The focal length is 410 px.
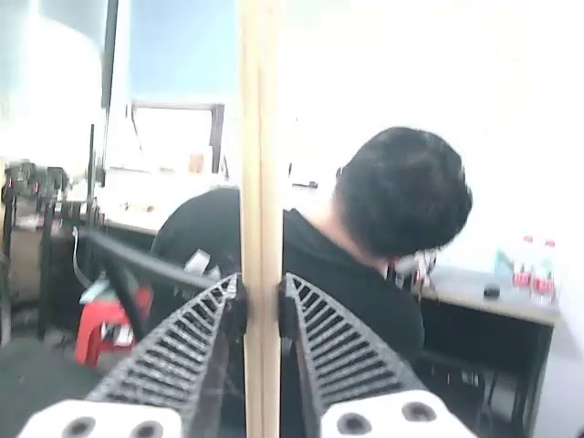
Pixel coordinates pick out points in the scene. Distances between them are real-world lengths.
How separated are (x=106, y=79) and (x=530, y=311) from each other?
192.3 cm

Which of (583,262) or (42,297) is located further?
(42,297)

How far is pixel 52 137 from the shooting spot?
190.5 cm

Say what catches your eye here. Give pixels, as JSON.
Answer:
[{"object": "upright chopstick", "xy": [260, 182]}]

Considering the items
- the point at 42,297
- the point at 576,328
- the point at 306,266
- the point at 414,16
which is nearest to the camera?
the point at 306,266

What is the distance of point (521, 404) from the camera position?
121.9 centimetres

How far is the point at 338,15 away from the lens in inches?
63.55

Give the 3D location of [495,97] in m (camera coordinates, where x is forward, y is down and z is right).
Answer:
(1.375, -0.384, 0.687)

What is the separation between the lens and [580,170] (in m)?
1.254

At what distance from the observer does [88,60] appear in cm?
200.1

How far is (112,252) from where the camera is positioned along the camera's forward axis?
2.228ft

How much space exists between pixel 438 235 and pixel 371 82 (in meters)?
1.116

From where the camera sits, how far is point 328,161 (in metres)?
1.600

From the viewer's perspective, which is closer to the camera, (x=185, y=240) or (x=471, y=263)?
(x=185, y=240)

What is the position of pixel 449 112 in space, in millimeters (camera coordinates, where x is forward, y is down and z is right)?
(1436, -348, 560)

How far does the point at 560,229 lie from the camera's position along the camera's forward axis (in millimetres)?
1274

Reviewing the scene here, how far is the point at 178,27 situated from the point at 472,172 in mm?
1456

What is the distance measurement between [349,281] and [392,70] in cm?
116.0
